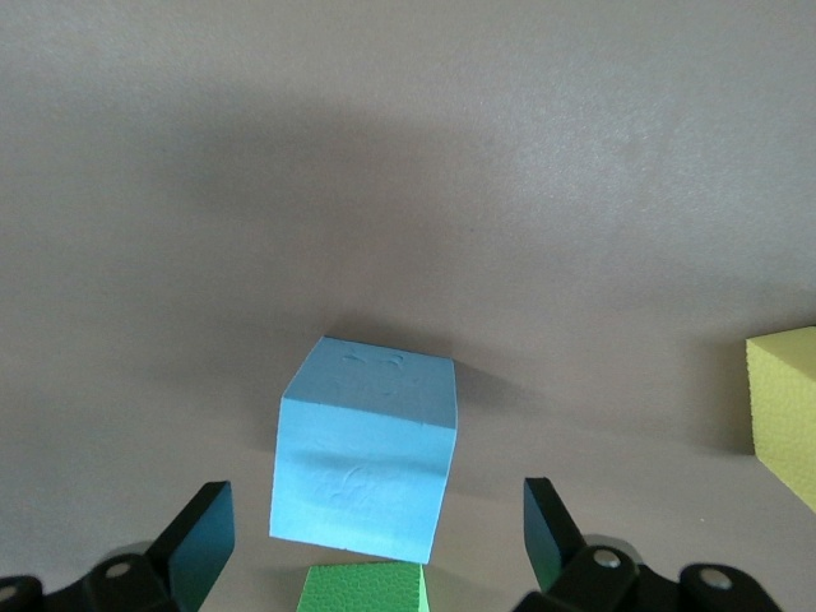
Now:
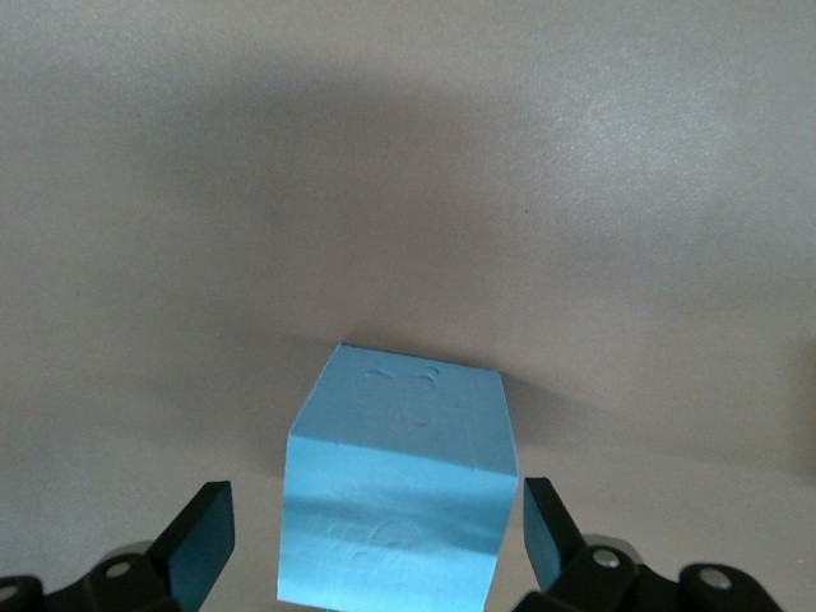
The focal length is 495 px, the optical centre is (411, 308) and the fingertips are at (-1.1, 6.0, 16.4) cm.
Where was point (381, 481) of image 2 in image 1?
[353, 435]
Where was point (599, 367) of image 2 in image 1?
[533, 356]
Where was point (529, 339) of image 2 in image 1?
[476, 333]
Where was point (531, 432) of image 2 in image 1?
[479, 410]
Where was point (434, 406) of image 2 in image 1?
[396, 381]
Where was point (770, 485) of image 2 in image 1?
[674, 454]
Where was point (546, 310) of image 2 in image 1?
[489, 309]
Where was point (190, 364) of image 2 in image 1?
[197, 352]
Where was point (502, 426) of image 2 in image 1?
[449, 397]
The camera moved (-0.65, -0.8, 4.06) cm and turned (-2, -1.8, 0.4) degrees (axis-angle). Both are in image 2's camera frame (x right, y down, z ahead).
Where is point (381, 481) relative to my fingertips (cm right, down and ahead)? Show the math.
Match in image 1: (353, 435)
Lens distortion: small
Without the rotation = (353, 435) rotated by (2, 1.8, -0.4) degrees = (370, 417)
Disparity in y = 417 - 481 = -64 px
Pixels from centre = 417 - 308 = 109 px
Depth = (focal length · move down - pixels from centre · move ahead) / disparity = (495 · (-0.8) - 109 · 4.06) / (-64) = (-396 - 442.54) / (-64) = -838.54 / (-64) = 13.1 cm
Right of the camera = (x - centre x) · depth / focal length = (381 - 411) · 13.1 / 495 = -0.8 cm
Down from the camera = (y - centre y) · depth / focal length = (481 - 308) · 13.1 / 495 = 4.6 cm
From the fingertips = (right, down, depth) - fingertips = (-0.8, 4.6, 13.1) - (-1.1, 6.0, 16.4) = (0.3, -1.4, -3.3) cm
Between the fingers? maybe
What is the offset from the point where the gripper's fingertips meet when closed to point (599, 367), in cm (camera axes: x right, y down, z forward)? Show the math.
Match in image 1: (533, 356)
Lens distortion: small
Without the rotation = (533, 356) rotated by (2, 1.8, -0.4) degrees = (550, 338)
Disparity in x = 550 - 599 = -49 px
Pixels from centre = 550 - 411 = 139 px
Depth = (focal length · move right - pixels from centre · move ahead) / disparity = (495 · (-0.65) - 139 · 4.06) / (-49) = (-321.75 - 564.34) / (-49) = -886.09 / (-49) = 18.1 cm
Right of the camera = (x - centre x) · depth / focal length = (599 - 411) · 18.1 / 495 = 6.9 cm
Down from the camera = (y - centre y) · depth / focal length = (367 - 308) · 18.1 / 495 = 2.2 cm
From the fingertips = (right, down, depth) - fingertips = (6.9, 2.2, 18.1) - (-1.1, 6.0, 16.4) = (8.0, -3.8, 1.7) cm
Between the fingers? no
